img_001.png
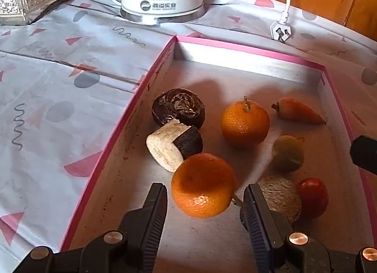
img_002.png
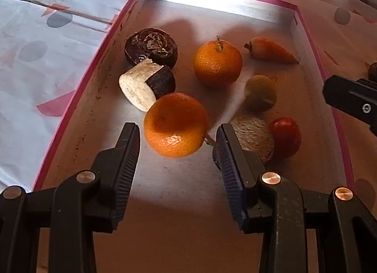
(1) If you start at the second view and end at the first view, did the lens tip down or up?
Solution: up
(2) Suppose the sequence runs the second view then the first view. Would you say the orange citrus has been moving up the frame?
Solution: no
